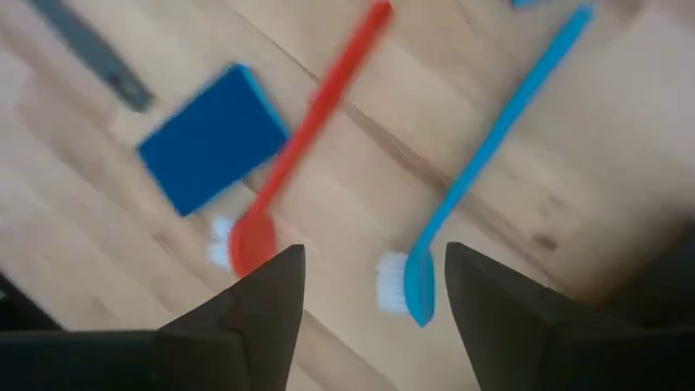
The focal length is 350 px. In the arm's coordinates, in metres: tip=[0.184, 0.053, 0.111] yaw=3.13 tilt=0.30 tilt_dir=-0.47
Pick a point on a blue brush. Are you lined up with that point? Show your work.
Blue brush: at (490, 147)
Spot straight below the gripper: (413, 184)
Offset right in the picture ≈ 0.043 m
Offset up in the picture ≈ 0.025 m
Picture right, in the arm's axes = (cos(yaw), sin(yaw)) = (cos(3.13), sin(3.13)) = (-1.000, 0.012)
Picture up, in the arm's axes = (-sin(yaw), cos(yaw)) = (-0.012, -1.000)
Move = offset right × picture right + offset up × picture up = 0.043 × (-1.000, 0.012) + 0.025 × (-0.012, -1.000) = (-0.043, -0.024) m
Target = tip + move = (0.184, 0.053) + (-0.043, -0.024) = (0.141, 0.029) m
Distance to move = √((-0.043)² + (-0.024)²) = 0.049 m
Lined up (within 0.02 m)? 0.049 ≥ 0.02, so no
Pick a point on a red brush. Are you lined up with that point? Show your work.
Red brush: at (304, 137)
Spot straight below the gripper: (413, 184)
Offset right in the picture ≈ -0.069 m
Offset up in the picture ≈ 0.029 m
Picture right, in the arm's axes = (cos(yaw), sin(yaw)) = (cos(3.13), sin(3.13)) = (-1.000, 0.012)
Picture up, in the arm's axes = (-sin(yaw), cos(yaw)) = (-0.012, -1.000)
Move = offset right × picture right + offset up × picture up = -0.069 × (-1.000, 0.012) + 0.029 × (-0.012, -1.000) = (0.069, -0.030) m
Target = tip + move = (0.184, 0.053) + (0.069, -0.030) = (0.253, 0.023) m
Distance to move = √(0.069² + (-0.030)²) = 0.075 m
Lined up (within 0.02 m)? 0.075 ≥ 0.02, so no
